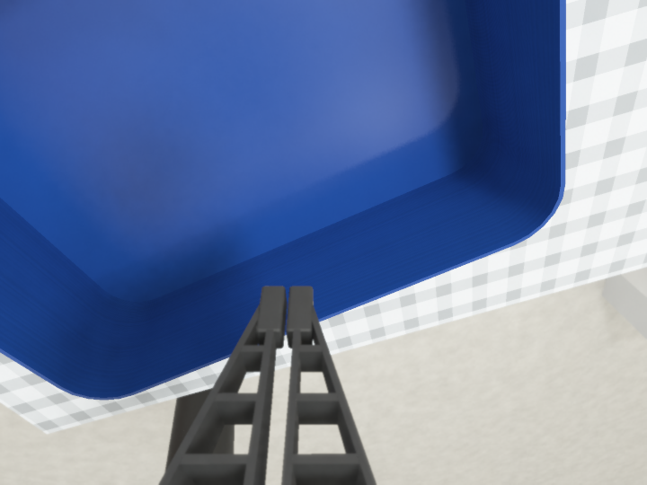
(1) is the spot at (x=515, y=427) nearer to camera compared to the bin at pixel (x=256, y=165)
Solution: No.
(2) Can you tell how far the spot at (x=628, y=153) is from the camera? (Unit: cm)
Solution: About 24.5 cm.
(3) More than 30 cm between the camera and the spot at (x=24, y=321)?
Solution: No.
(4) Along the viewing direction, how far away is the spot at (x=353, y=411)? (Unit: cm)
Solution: About 169.9 cm.
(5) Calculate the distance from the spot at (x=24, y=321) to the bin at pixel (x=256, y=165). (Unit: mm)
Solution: About 133 mm.
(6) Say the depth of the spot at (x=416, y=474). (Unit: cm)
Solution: About 220.7 cm.
